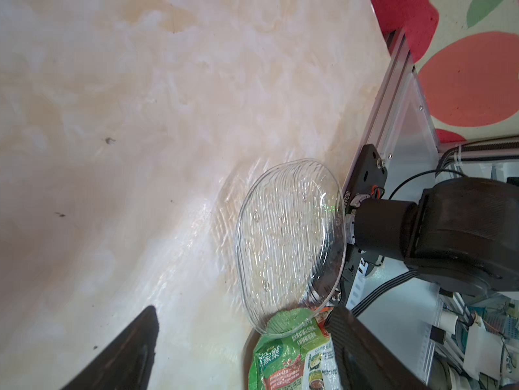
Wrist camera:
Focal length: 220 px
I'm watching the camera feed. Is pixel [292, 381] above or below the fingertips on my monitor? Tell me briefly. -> In the photo, pixel [292, 381] is below the fingertips.
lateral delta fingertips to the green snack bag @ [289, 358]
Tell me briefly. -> 1.7 in to the right, approximately.
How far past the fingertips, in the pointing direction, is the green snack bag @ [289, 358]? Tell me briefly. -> The green snack bag @ [289, 358]: 2.3 in.
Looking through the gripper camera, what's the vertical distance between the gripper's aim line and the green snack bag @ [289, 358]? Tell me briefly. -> 5.5 in down in the wrist view.
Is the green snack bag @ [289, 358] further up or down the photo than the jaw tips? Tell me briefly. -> The green snack bag @ [289, 358] is further down in the photo.
